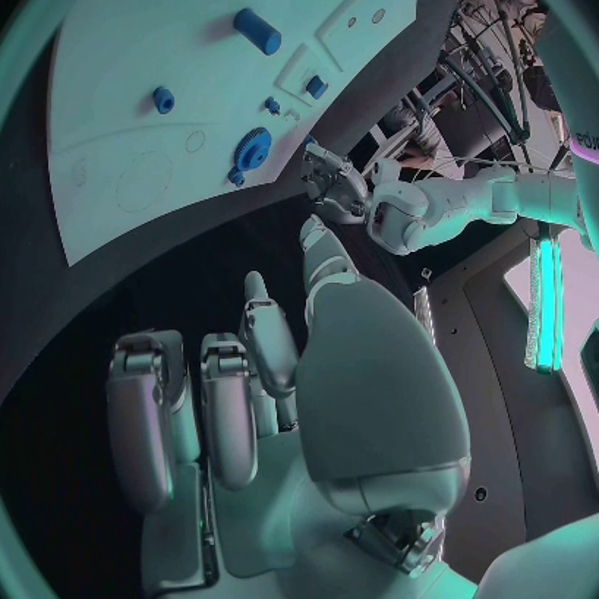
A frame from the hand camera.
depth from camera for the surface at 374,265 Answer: 212.6 cm
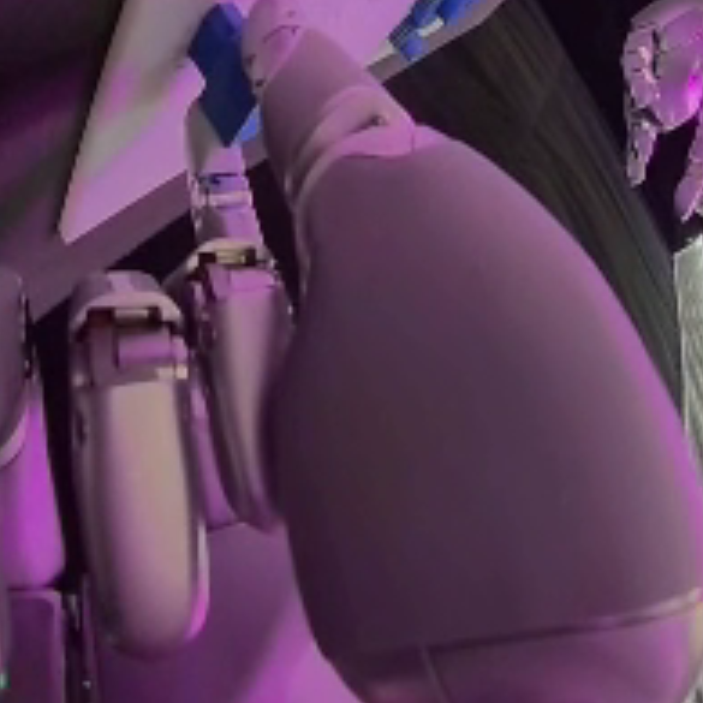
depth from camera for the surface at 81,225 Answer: 15.7 cm
